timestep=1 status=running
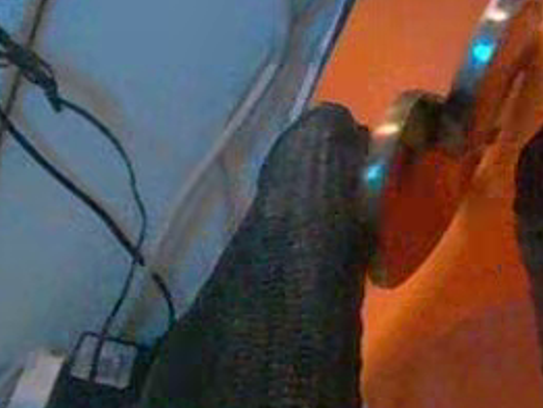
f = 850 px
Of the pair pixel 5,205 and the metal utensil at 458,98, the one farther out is pixel 5,205.
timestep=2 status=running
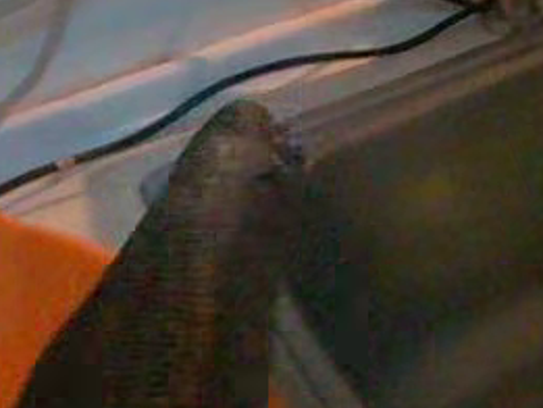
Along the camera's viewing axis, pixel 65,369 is 2.7 inches out.
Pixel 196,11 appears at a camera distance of 19.5 inches.
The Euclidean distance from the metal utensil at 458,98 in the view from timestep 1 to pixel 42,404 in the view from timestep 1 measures 18.5 inches.
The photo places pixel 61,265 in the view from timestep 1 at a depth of 22.8 inches.
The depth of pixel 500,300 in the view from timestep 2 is 19.3 inches.
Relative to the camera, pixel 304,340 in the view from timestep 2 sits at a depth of 11.4 inches.
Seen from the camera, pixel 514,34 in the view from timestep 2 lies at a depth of 19.3 inches.
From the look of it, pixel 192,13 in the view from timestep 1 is 19.4 inches from the camera.
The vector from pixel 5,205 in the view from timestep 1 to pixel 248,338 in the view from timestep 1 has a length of 20.4 inches.
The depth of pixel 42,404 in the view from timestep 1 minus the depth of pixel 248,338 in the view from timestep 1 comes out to 17.9 inches.
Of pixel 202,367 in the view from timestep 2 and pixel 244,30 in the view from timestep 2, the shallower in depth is pixel 202,367 in the view from timestep 2.
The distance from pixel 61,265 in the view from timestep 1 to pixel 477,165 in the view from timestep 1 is 19.9 inches.
